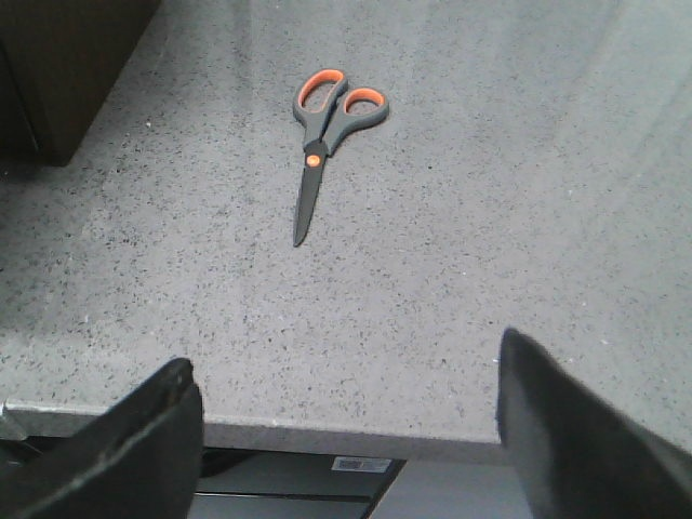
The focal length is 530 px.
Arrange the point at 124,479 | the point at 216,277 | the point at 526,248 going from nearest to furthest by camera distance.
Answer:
the point at 124,479 → the point at 216,277 → the point at 526,248

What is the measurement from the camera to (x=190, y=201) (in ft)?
1.211

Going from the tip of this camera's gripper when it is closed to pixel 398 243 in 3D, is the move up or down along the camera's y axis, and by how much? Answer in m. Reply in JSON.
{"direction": "up", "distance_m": 0.034}

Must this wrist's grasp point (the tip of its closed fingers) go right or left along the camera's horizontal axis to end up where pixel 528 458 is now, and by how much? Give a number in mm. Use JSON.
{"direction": "right", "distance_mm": 32}

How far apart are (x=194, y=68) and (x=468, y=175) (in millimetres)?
253

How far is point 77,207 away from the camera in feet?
1.158

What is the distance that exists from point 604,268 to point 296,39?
1.133ft

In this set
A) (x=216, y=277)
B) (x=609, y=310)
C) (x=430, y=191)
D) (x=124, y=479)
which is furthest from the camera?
(x=430, y=191)

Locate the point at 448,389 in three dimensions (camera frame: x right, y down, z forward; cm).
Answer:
(6.0, 8.2, 30.5)

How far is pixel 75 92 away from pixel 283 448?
0.276m

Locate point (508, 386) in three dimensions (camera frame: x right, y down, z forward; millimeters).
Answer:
(34, 28, 109)

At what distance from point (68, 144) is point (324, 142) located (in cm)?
18.1

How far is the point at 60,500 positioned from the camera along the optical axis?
2.58 inches

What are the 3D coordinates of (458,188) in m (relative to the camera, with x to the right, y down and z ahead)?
(0.090, -0.045, 0.414)

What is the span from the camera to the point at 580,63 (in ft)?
1.830

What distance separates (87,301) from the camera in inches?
12.25

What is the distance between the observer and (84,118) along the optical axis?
0.390 m

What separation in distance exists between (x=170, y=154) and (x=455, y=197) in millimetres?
217

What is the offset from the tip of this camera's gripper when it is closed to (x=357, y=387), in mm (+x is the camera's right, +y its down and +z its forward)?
(5, 47, 183)

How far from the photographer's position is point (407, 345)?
0.320 metres

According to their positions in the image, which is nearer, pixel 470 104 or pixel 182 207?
pixel 182 207

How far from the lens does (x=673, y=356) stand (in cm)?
34.0

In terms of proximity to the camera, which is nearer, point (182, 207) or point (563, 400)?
point (563, 400)

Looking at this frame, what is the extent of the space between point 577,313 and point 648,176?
176 millimetres

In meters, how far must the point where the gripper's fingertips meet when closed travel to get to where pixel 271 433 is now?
0.188

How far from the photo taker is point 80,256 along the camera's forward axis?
0.330 meters

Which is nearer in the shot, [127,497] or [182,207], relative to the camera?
[127,497]
